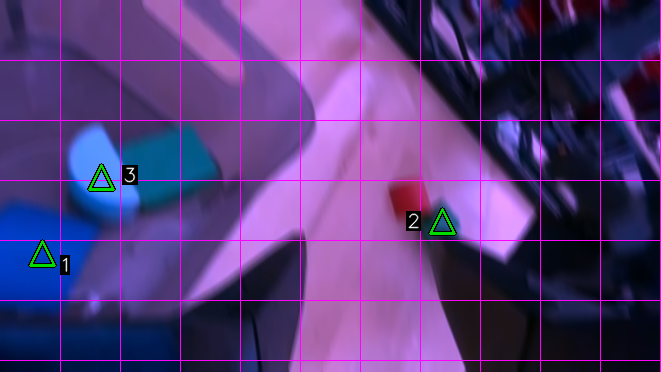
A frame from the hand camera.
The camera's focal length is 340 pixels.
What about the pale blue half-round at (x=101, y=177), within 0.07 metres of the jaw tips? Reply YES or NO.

NO

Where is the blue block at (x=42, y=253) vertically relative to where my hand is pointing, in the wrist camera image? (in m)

down: 0.008

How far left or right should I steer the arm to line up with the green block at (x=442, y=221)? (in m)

right: 0.088

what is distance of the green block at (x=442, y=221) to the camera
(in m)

0.303

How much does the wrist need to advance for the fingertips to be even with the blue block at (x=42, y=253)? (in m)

0.007

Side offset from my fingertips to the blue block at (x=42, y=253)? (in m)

left: 0.115

